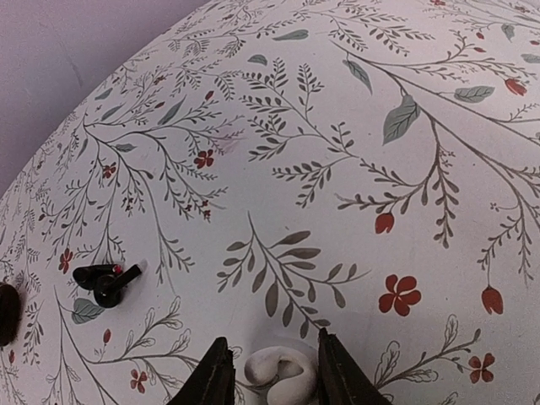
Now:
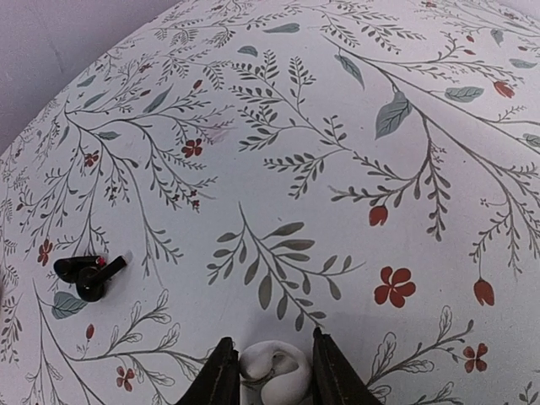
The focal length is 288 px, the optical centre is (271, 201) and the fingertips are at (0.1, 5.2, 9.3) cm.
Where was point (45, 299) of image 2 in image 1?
[66, 305]
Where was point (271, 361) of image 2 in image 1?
[276, 366]
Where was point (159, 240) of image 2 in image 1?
[172, 249]
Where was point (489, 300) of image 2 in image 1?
[498, 309]
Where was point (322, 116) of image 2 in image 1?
[330, 123]
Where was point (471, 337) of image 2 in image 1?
[477, 346]
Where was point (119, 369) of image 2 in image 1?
[133, 371]
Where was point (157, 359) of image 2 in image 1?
[169, 363]
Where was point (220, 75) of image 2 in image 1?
[231, 85]
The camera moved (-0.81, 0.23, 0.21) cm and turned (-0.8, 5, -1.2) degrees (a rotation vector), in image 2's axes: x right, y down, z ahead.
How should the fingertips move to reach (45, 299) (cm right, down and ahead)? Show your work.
Match in image 1: (66, 305)
Lens distortion: too large to triangulate
Estimated depth ≈ 13.3 cm
Right of the camera ≈ -13.9 cm
Down from the camera ≈ 6.1 cm
From the fingertips = (right, down, depth) - fingertips = (-13.9, 6.1, 13.3) - (0.1, 5.2, 9.3) = (-14.0, 0.9, 4.0) cm
If I closed now, would that point be between the fingertips? no
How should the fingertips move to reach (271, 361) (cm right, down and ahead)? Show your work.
Match in image 1: (276, 366)
Lens distortion: large, but it mostly cancels out here
With the camera's turn undone = (276, 366) rotated by (0.8, -5, 1.2) degrees = (247, 361)
Shift in x = 247 - 271 = -24 px
Pixels from centre = 247 - 271 = -24 px
Depth = (focal length * move right - pixels from centre * move ahead) / shift = (288 * (-0.81) - (-24) * 0.21) / (-24) = (-233.28 - (-5.04)) / (-24) = -228.24 / (-24) = 9.5 cm
Right of the camera ≈ 0.0 cm
Down from the camera ≈ 5.9 cm
From the fingertips = (right, down, depth) - fingertips = (0.0, 5.9, 9.5) - (0.1, 5.2, 9.3) = (-0.1, 0.7, 0.2) cm
If I closed now, would that point be between the fingertips? yes
